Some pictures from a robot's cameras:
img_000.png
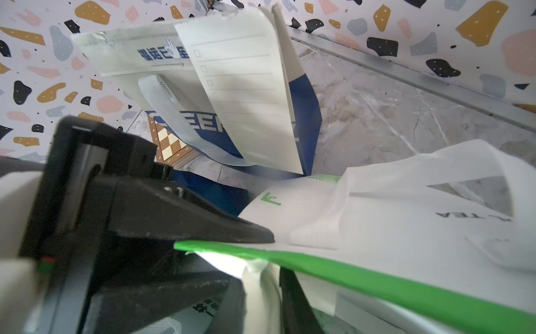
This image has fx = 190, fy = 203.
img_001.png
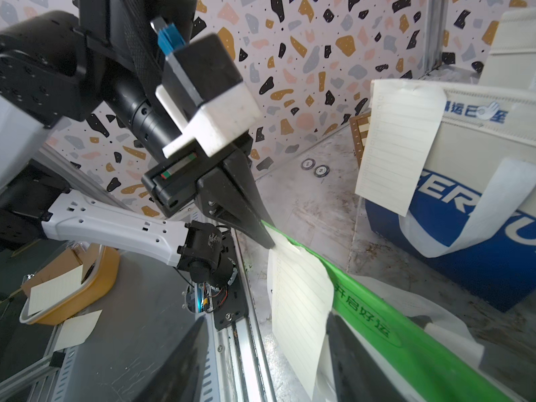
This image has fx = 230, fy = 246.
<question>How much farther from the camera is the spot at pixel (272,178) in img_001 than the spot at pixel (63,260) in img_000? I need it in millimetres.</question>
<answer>572 millimeters</answer>
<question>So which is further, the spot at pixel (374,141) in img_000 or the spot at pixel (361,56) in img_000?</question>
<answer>The spot at pixel (361,56) in img_000</answer>
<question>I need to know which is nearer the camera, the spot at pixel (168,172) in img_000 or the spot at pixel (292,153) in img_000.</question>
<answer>The spot at pixel (168,172) in img_000</answer>
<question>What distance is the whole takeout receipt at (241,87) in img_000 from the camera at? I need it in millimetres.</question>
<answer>135 millimeters</answer>
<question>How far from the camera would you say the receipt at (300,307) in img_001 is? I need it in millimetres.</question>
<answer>183 millimeters</answer>
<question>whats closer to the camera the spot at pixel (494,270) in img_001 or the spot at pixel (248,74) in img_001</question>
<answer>The spot at pixel (494,270) in img_001</answer>
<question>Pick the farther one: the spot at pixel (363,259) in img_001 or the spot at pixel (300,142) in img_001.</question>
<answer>The spot at pixel (300,142) in img_001</answer>
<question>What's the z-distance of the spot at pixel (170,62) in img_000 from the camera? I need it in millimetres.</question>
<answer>153 millimeters</answer>
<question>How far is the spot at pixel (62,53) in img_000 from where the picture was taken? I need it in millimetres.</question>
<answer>434 millimeters</answer>
